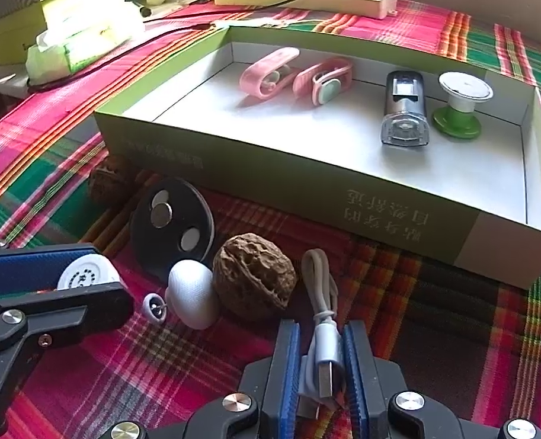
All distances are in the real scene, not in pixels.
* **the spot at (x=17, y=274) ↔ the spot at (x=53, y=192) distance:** 0.101 m.
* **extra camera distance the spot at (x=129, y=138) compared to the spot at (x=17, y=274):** 0.066 m.
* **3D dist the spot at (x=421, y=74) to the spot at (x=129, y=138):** 0.188 m.
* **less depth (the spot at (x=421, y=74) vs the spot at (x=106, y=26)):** The spot at (x=421, y=74).
